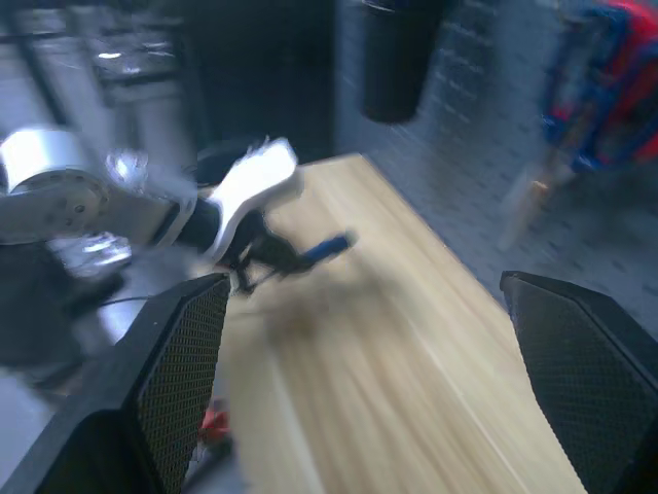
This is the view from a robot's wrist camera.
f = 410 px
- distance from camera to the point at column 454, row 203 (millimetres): 433
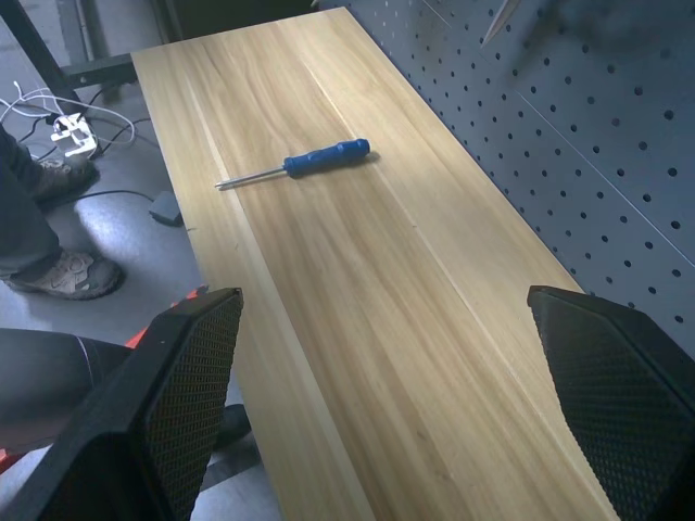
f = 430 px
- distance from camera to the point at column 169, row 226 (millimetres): 1146
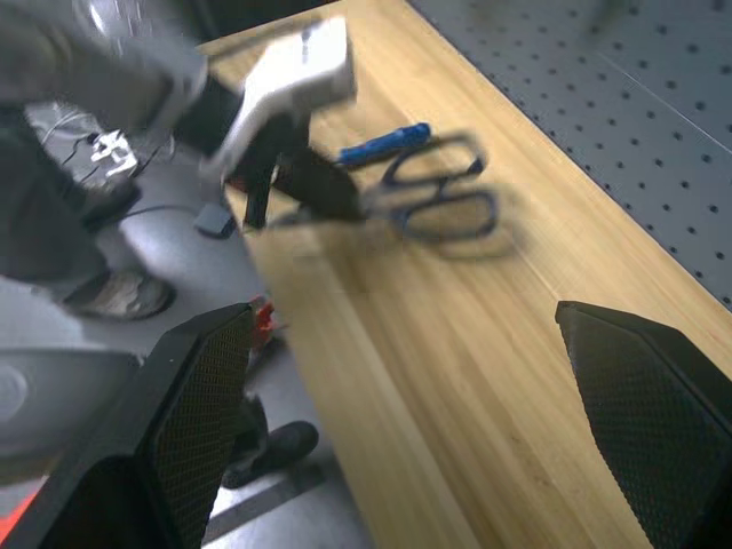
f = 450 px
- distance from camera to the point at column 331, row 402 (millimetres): 304
